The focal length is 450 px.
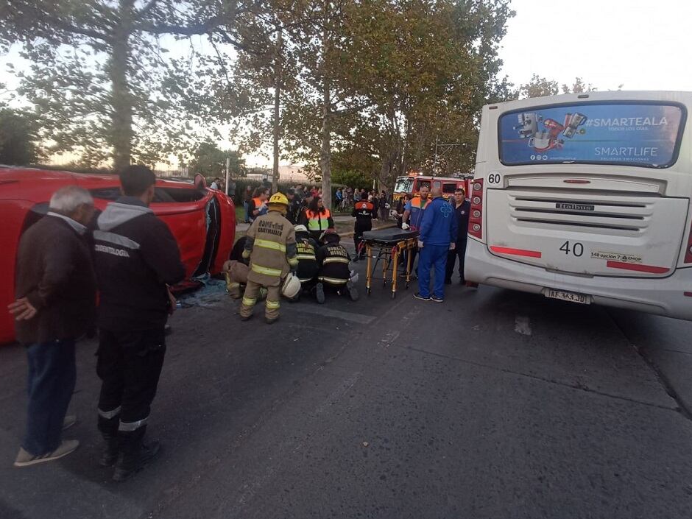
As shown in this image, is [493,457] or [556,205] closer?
[493,457]

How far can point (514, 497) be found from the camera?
2.61 m

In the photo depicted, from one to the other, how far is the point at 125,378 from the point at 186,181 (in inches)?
208

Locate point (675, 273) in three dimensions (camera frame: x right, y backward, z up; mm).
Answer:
(3536, -4672, -150)

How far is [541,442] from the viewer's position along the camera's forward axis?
3.18 metres

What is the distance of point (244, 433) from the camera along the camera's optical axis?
325cm

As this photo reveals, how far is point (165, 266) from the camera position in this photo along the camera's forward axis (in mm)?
2644

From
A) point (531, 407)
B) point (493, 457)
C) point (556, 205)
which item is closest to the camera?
point (493, 457)

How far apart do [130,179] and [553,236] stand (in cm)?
459

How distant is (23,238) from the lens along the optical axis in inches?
108

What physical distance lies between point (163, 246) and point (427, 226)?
4.94 m

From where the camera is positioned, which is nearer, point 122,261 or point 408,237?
point 122,261

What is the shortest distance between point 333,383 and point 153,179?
228cm

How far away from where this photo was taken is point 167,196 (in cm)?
662

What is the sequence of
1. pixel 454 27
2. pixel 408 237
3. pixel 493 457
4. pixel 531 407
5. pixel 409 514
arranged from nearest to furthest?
pixel 409 514, pixel 493 457, pixel 531 407, pixel 408 237, pixel 454 27

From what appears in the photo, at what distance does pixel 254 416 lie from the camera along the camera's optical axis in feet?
11.4

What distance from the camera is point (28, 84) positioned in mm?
5809

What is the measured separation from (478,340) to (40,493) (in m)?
4.28

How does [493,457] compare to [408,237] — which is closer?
[493,457]

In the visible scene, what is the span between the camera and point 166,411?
3524 millimetres

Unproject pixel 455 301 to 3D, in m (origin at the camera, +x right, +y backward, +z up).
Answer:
(1.79, -7.27, -0.69)

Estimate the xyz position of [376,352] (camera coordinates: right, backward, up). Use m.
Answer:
(0.33, -4.82, -1.01)

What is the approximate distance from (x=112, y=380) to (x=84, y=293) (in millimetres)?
601
